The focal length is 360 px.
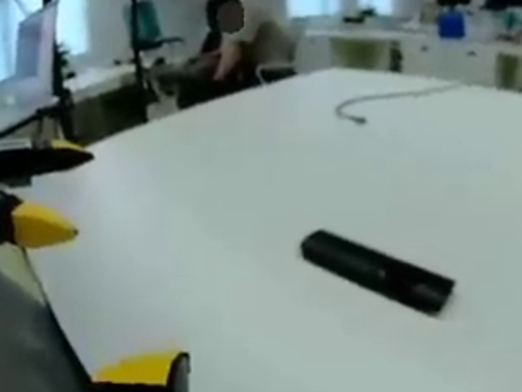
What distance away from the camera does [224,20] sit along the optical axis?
2245 millimetres

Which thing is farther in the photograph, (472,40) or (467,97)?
(472,40)

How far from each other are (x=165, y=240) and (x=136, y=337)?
5.75 inches

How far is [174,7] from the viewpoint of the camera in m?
3.653

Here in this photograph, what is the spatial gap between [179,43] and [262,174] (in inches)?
78.96

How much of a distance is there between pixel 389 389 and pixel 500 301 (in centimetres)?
13.1

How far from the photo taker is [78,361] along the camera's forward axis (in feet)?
0.872

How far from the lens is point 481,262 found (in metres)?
0.298

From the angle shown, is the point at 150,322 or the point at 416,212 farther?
the point at 416,212

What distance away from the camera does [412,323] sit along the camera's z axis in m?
0.256

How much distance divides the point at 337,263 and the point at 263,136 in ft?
1.328

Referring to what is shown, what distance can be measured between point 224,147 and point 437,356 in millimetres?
515

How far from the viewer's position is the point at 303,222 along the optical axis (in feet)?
1.342

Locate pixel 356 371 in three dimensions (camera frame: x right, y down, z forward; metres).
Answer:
(0.061, 0.125, 0.230)

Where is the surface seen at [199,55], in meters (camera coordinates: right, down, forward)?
(-0.499, -1.020, 2.566)

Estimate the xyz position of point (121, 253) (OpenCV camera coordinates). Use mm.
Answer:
(-166, 66, 401)

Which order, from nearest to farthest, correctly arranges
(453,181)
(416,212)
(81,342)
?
(81,342) < (416,212) < (453,181)

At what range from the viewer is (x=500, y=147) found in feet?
1.730

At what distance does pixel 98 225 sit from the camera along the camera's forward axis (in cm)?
46.4

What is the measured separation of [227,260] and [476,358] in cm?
24.8

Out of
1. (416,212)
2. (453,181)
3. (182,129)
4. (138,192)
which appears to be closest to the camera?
(416,212)

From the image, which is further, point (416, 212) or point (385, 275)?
point (416, 212)

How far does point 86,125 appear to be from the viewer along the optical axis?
7.318ft
